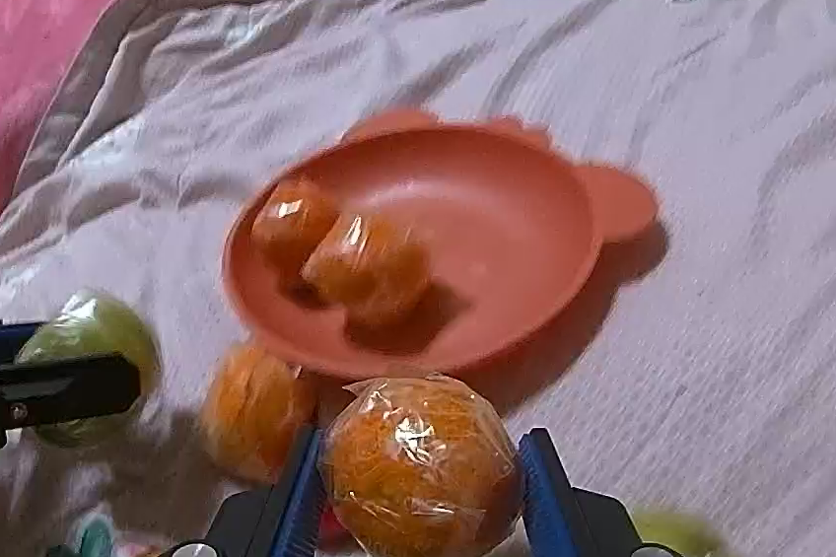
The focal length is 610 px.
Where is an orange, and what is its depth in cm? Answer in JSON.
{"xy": [422, 475], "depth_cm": 9.9}
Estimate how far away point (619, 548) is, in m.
0.08
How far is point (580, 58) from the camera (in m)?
0.30
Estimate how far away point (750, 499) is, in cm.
13.3
